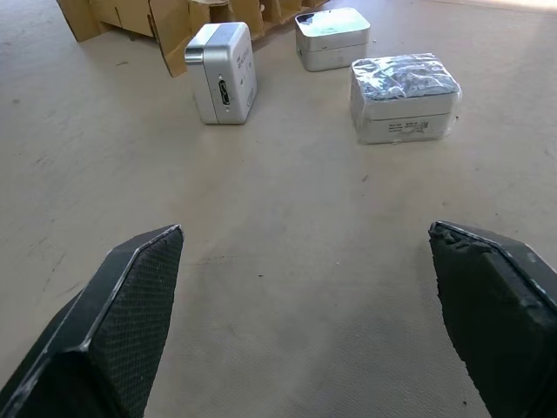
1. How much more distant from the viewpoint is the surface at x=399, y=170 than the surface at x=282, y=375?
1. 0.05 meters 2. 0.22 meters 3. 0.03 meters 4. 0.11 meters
1
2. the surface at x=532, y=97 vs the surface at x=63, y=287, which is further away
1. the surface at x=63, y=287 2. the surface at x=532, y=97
2
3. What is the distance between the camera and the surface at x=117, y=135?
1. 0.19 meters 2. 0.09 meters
1
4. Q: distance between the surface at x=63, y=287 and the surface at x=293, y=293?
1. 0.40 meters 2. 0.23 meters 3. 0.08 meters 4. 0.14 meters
3
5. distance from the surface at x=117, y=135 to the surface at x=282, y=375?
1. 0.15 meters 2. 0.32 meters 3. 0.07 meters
1
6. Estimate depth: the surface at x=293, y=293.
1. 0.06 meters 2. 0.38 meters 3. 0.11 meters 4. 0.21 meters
3
